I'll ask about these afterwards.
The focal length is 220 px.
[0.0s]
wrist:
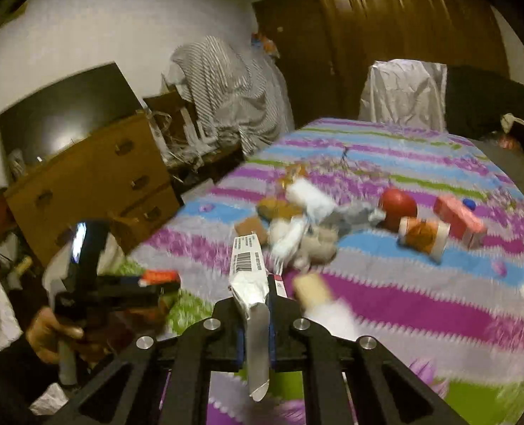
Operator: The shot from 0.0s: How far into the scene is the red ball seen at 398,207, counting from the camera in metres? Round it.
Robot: 0.3
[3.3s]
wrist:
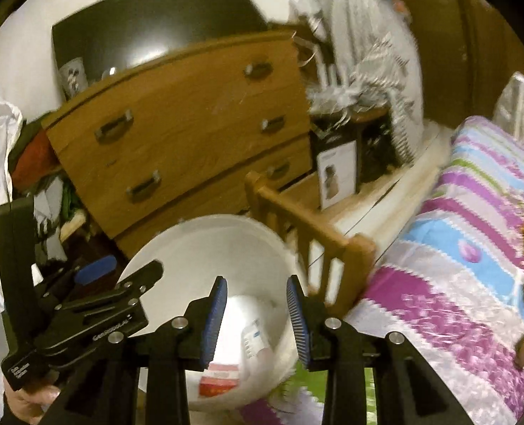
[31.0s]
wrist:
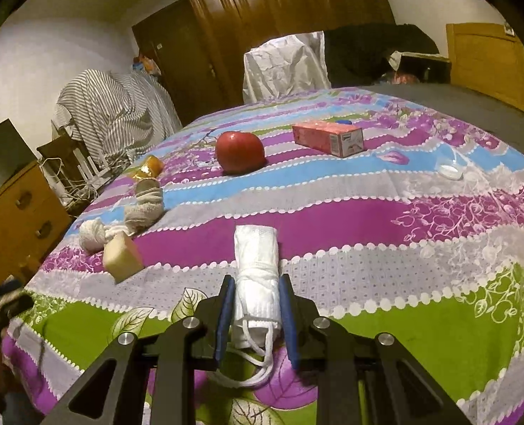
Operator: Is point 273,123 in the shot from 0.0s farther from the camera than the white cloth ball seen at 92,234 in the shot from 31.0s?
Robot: yep
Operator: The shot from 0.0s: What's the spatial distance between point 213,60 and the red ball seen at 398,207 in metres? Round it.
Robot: 1.6
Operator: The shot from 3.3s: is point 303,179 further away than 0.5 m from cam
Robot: yep
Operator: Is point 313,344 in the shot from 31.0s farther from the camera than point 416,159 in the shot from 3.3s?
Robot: nope
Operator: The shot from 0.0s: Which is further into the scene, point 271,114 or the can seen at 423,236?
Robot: point 271,114
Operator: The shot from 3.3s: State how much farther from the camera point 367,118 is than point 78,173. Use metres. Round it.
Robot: 0.5
